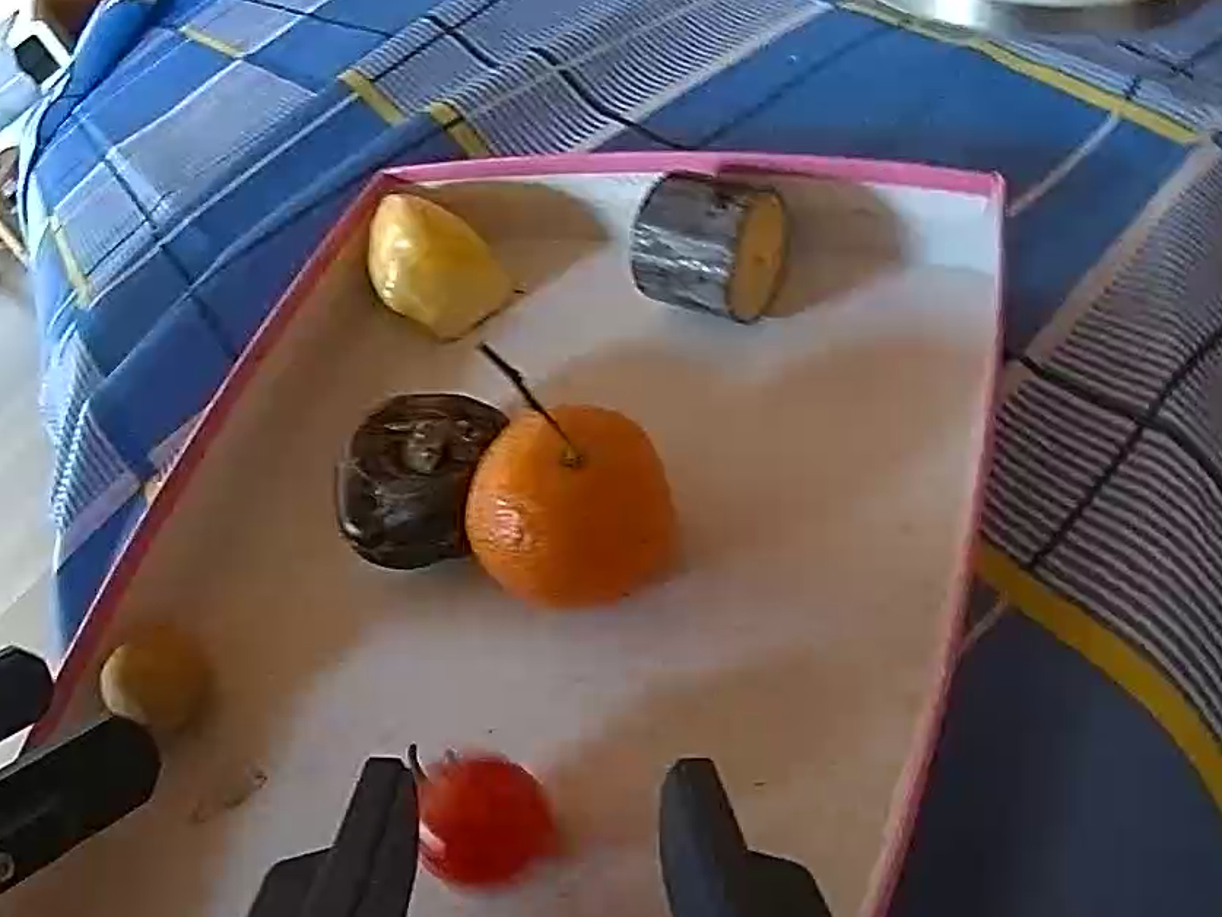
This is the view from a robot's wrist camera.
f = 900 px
Suppose the picture is drawn on a screen starting at its top row. Which shows up first, the small yellow fruit seen at (438, 272) or the dark wrinkled fruit seen at (406, 469)?
the small yellow fruit
If a depth map placed the small red tomato seen at (486, 825) at the distance where the small yellow fruit seen at (438, 272) really is, would the mapped distance for the small red tomato seen at (486, 825) be too low or too high?
too high
